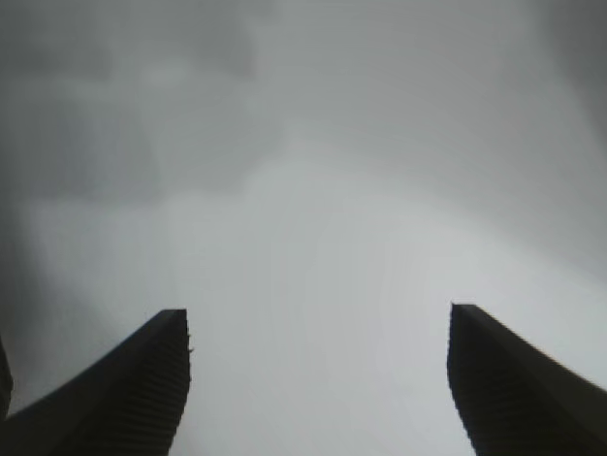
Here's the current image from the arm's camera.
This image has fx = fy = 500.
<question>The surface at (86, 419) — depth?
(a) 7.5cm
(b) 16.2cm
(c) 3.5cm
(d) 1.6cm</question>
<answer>a</answer>
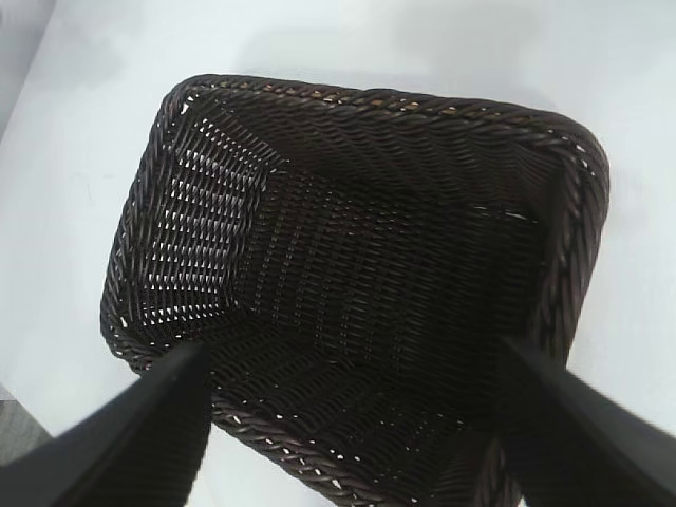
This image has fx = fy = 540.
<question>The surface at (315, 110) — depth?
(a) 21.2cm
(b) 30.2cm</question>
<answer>b</answer>
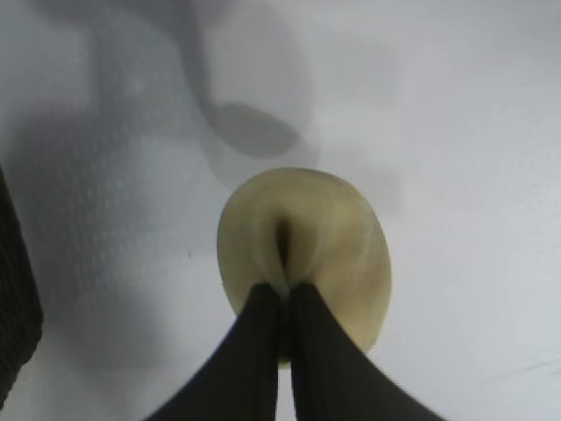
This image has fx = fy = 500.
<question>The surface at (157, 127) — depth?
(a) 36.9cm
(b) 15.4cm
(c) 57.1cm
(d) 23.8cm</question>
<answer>d</answer>
